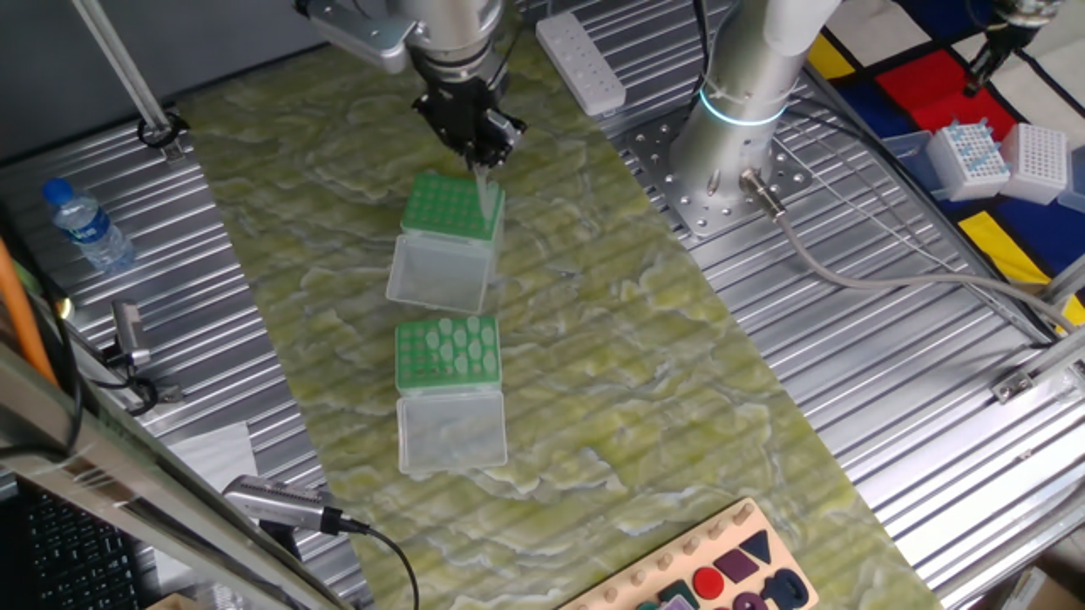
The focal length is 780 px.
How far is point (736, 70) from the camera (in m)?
1.006
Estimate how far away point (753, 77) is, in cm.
100.2
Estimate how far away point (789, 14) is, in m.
0.892
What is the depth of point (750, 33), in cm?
95.4
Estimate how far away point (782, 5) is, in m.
0.881
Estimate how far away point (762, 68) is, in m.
0.987
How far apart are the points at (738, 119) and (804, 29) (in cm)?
16.4
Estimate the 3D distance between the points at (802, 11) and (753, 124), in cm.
20.3
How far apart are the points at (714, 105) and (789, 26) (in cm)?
17.9
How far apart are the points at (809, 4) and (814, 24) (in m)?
0.050
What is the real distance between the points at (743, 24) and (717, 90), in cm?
11.1
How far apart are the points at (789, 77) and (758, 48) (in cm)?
7.7
